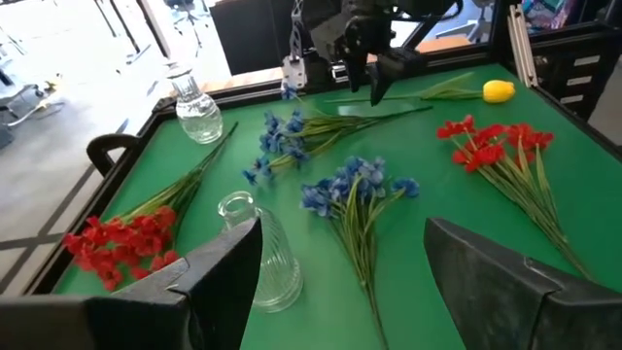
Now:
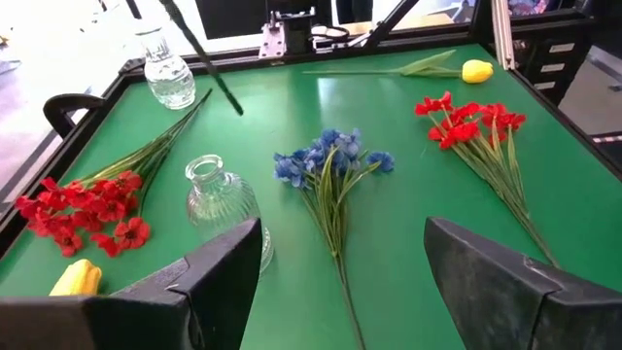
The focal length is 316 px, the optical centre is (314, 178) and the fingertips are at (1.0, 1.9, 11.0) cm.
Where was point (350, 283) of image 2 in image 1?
[381, 313]
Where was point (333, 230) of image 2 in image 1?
[361, 259]
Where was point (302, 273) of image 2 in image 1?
[332, 303]
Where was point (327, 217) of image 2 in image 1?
[354, 246]
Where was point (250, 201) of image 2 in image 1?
[279, 234]
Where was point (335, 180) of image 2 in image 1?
[361, 208]
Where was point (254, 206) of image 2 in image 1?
[282, 238]
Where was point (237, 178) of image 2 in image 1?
[267, 213]
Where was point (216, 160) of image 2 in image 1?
[246, 197]
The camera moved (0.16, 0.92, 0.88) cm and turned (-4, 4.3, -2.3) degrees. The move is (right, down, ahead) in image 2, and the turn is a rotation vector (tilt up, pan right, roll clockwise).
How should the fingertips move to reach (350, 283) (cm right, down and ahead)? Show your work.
In image 1: (381, 313)
Lens distortion: small
With the camera's turn undone = (381, 313) rotated by (4, -4.3, 2.3) degrees = (350, 288)
Disparity in y = 288 - 283 = 5 px, too small to triangulate
Estimated depth ≈ 30.2 cm
Right of the camera ≈ 3.5 cm
Down from the camera ≈ 10.2 cm
Offset = (right, down, depth) - fingertips = (3.5, 10.2, 30.2) - (1.0, 1.9, 11.0) = (2.5, 8.3, 19.2) cm
Between the fingers? no
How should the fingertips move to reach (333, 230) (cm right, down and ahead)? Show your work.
In image 1: (361, 259)
Lens distortion: small
With the camera's turn undone = (361, 259) rotated by (4, -4.3, 2.3) degrees = (334, 237)
Disparity in y = 237 - 230 = 7 px, too small to triangulate
Estimated depth ≈ 33.3 cm
Right of the camera ≈ 2.1 cm
Down from the camera ≈ 5.6 cm
Offset = (right, down, depth) - fingertips = (2.1, 5.6, 33.3) - (1.0, 1.9, 11.0) = (1.1, 3.7, 22.3) cm
Between the fingers? no
